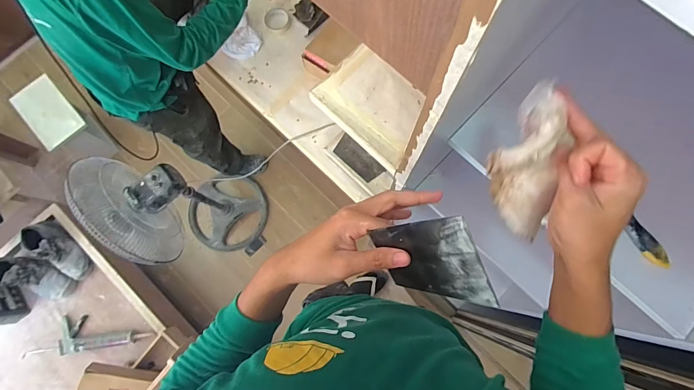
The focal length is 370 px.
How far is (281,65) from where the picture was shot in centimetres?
122.4

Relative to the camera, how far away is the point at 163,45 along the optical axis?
843mm

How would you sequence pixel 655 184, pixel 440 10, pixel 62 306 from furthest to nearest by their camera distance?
pixel 62 306
pixel 655 184
pixel 440 10

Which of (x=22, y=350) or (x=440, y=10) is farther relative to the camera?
(x=22, y=350)

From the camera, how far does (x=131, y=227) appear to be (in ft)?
3.824

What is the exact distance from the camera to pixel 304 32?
1.223m

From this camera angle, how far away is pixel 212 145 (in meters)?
1.562

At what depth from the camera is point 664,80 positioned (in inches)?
23.15

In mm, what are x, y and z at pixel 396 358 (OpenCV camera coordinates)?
(43, 141, 320)

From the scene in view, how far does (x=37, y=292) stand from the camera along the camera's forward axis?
1347mm

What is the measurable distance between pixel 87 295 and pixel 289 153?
1.067 m

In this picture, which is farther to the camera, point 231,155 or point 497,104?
point 231,155

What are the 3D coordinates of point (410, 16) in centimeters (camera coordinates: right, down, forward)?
(4.7, -13.2, 27.7)

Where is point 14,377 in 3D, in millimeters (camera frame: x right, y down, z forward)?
(-1159, 637, 1304)

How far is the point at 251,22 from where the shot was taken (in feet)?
4.110

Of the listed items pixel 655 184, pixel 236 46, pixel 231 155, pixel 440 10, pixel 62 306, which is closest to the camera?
pixel 440 10

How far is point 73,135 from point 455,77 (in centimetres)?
199.0

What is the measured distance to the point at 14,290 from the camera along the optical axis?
130.5 cm

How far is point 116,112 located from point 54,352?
36.48 inches

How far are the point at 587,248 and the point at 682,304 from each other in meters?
0.418

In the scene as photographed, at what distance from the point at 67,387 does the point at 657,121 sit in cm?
185.0

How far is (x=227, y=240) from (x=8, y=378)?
907mm

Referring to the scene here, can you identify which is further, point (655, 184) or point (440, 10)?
point (655, 184)
